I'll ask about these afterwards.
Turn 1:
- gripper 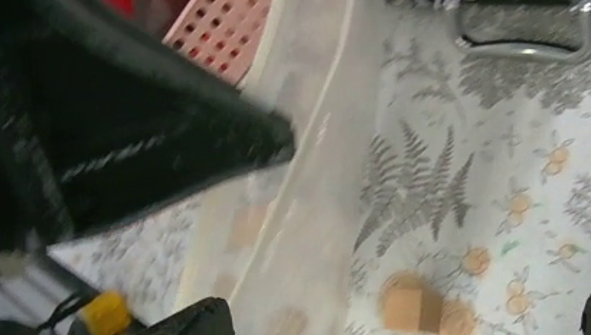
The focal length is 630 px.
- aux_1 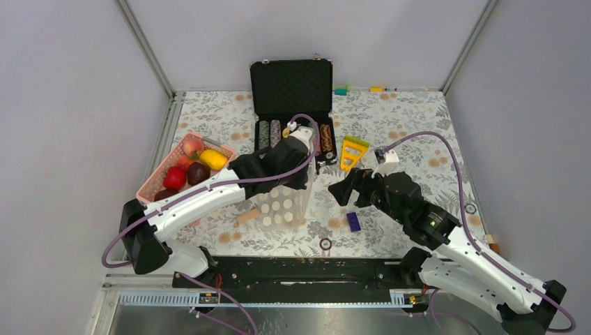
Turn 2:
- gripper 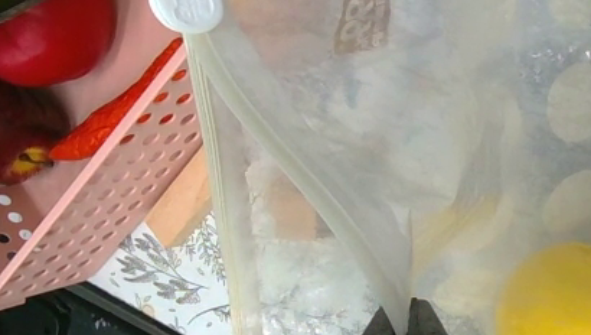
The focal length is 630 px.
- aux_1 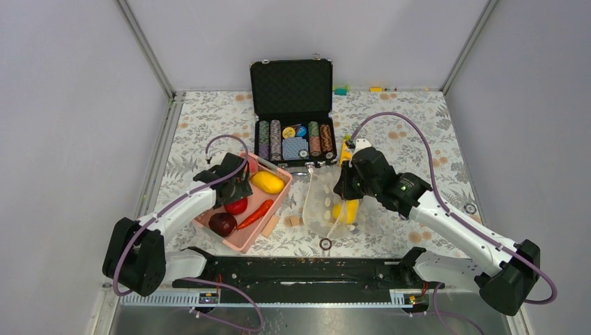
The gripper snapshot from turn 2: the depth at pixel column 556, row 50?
27.3 cm.
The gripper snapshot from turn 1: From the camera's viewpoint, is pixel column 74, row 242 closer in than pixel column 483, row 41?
Yes.
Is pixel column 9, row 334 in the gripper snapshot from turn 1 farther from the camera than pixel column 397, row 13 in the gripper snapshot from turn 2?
Yes.
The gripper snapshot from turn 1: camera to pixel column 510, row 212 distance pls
36.2 cm.
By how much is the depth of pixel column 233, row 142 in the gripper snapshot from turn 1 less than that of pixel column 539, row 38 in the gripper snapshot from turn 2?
6.6 cm.
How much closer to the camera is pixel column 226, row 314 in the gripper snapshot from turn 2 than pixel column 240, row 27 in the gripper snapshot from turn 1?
15.7 cm.
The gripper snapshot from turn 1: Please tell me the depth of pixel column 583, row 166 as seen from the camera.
33.9 cm.
